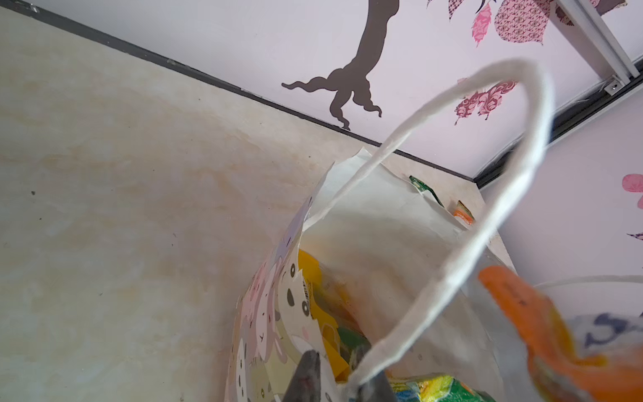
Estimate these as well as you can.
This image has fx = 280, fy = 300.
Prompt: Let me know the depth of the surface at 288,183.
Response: 50 cm.

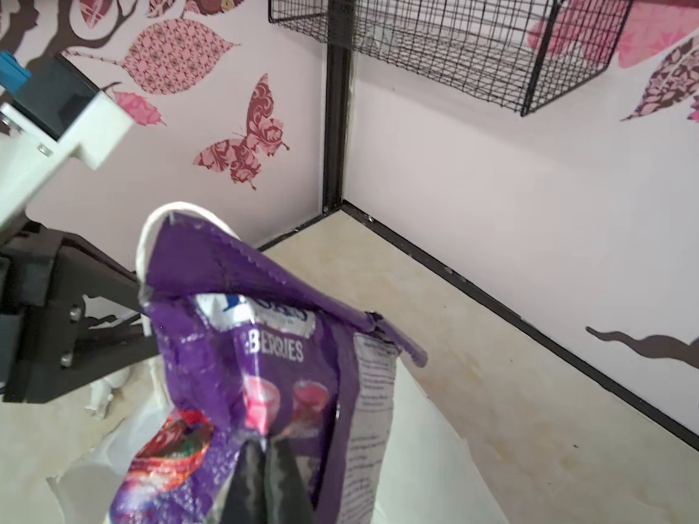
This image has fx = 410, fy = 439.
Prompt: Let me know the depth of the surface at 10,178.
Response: 16 cm.

